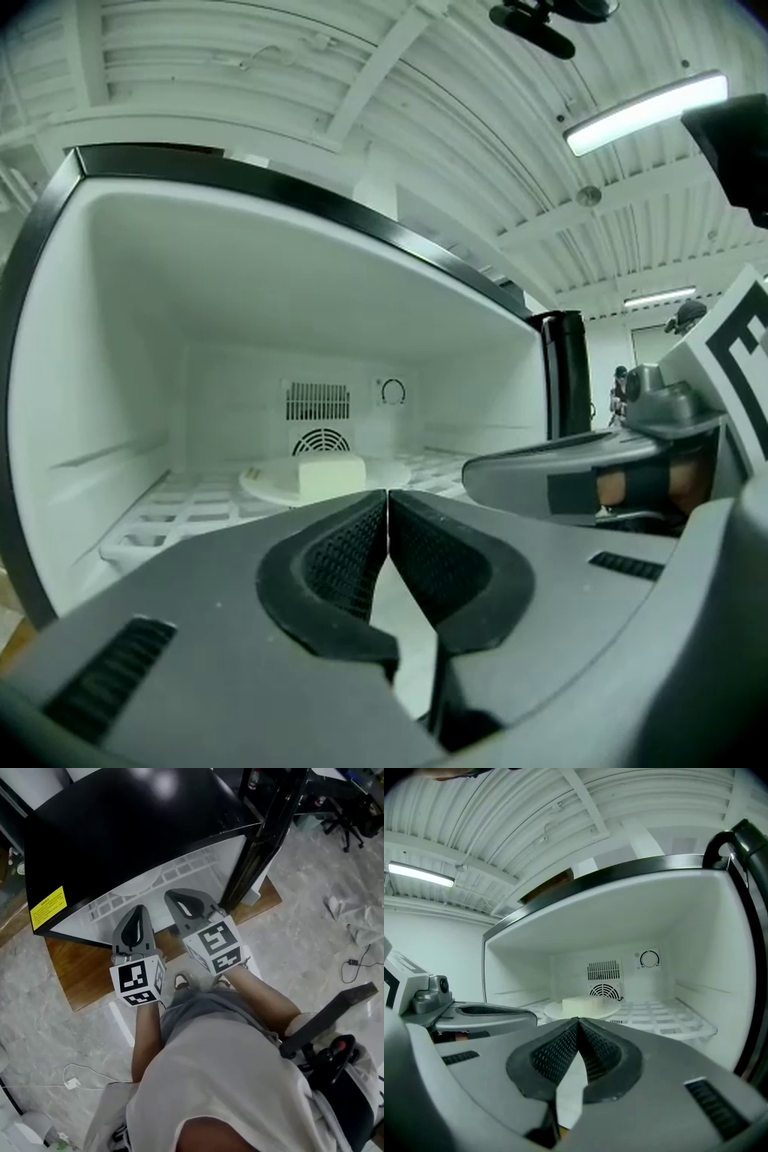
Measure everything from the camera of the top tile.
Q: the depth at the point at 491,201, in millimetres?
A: 2585 mm
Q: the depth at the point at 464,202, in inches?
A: 104.6 in
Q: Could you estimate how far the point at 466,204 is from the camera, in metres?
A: 2.680 m
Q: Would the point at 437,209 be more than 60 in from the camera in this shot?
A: yes
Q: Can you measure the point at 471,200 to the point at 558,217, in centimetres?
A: 141.0 cm
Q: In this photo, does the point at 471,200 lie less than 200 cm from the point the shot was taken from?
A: no
